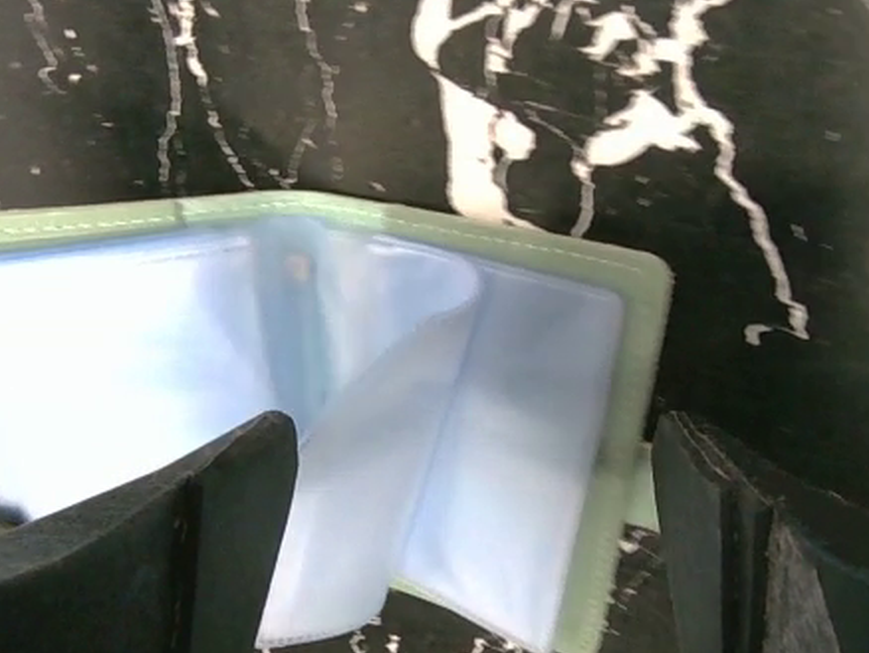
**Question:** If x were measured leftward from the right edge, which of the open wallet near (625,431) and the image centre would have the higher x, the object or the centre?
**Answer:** the centre

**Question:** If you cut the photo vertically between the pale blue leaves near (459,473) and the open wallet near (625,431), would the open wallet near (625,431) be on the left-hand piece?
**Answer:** no

